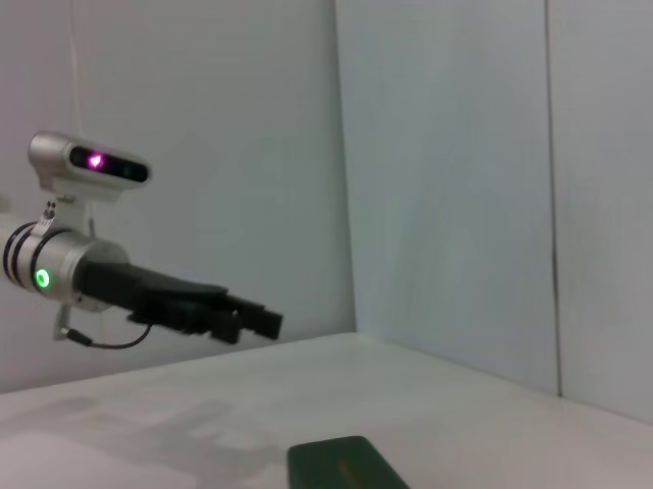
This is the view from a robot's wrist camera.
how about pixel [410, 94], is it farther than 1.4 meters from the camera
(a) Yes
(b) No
(b)
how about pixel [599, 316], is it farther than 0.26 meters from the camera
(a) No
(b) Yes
(b)
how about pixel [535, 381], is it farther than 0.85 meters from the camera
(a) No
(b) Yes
(a)
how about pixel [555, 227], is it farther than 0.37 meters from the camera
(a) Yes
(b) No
(a)
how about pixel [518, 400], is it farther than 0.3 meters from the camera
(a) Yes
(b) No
(a)
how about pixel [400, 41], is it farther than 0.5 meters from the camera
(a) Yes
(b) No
(a)
